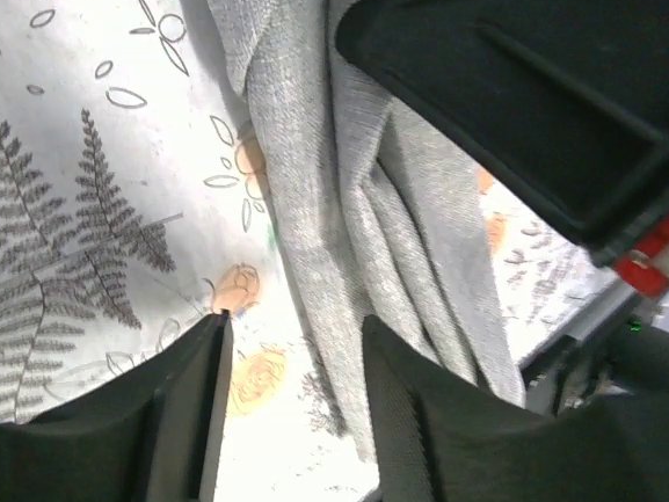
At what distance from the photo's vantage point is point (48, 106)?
0.351ft

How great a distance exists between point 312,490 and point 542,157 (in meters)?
0.18

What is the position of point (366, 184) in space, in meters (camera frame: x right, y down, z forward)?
(0.011, -0.022, 0.170)

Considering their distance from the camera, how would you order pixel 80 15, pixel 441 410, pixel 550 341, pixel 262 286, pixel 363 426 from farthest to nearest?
pixel 550 341, pixel 363 426, pixel 262 286, pixel 80 15, pixel 441 410

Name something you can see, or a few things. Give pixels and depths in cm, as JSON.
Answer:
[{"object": "napkin", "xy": [351, 205], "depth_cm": 16.7}]

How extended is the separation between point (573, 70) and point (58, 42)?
4.42 inches

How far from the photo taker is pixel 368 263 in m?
0.18

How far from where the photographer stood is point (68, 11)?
10.4 cm

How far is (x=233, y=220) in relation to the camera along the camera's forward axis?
151mm

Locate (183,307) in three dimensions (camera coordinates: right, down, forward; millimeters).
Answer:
(-46, 17, 149)

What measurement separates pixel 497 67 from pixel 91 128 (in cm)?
9.6

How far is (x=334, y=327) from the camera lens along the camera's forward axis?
0.19 metres

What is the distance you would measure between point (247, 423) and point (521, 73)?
5.74 inches

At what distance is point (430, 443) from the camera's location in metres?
0.06

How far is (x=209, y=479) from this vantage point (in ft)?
0.34

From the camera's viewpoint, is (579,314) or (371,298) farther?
(579,314)

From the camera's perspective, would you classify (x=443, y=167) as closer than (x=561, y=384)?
Yes

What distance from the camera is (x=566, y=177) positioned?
114 mm
